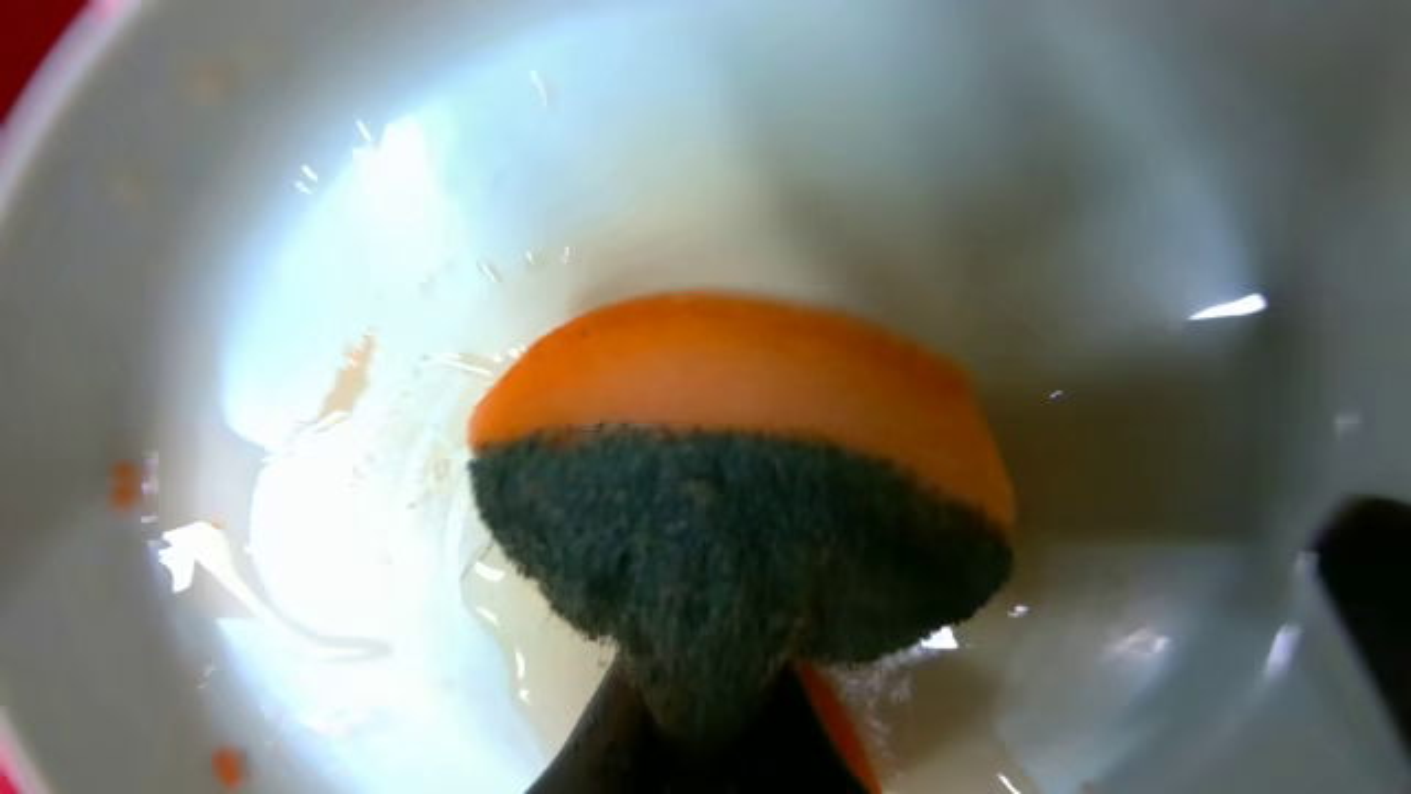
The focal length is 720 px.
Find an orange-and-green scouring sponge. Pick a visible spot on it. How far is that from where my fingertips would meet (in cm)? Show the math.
Where the fingertips would meet: at (699, 652), depth ≈ 9.5 cm
Orange-and-green scouring sponge: at (741, 481), depth ≈ 7.3 cm
Ahead = object depth - fingertip depth = 7.3 - 9.5 = -2.2 cm
Right of the fingertips ≈ 0.5 cm
Down from the fingertips ≈ -2.5 cm
Total distance = √(ahead² + right² + down²) = √((-2.2)² + 0.5² + (-2.5)²) = 3.4 cm
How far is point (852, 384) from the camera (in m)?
0.08
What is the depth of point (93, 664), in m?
0.10
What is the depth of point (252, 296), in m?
0.09
